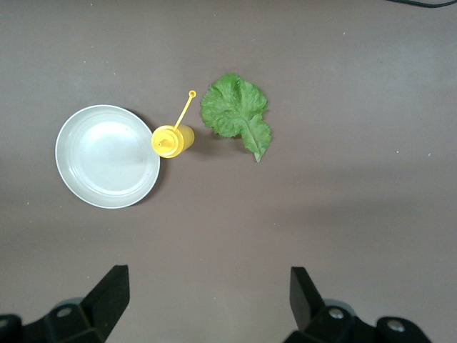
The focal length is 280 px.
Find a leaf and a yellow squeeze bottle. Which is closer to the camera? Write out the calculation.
Leaf: pixel (233, 103), depth ≈ 51.1 cm
Yellow squeeze bottle: pixel (170, 141), depth ≈ 39.5 cm
Comparison: 39.5 < 51.1
Closer to the camera: yellow squeeze bottle
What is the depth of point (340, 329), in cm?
9.6
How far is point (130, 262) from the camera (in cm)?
58.9
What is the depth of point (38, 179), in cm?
55.5
